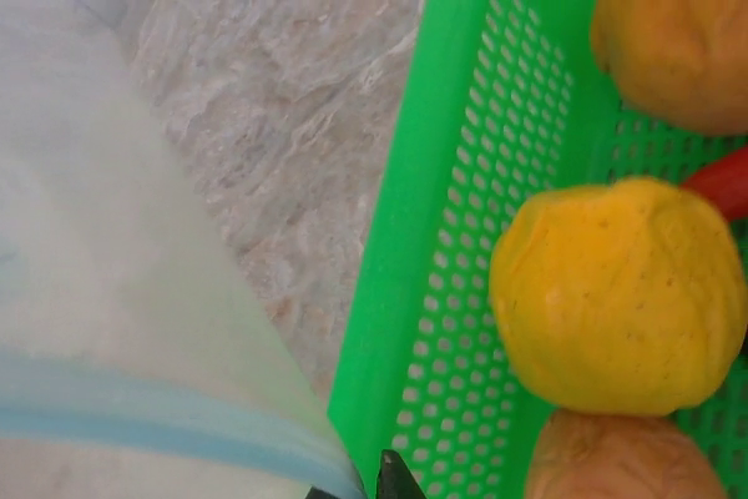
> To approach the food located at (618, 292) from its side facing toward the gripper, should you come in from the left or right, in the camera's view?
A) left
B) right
A
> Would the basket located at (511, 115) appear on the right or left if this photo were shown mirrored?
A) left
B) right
A
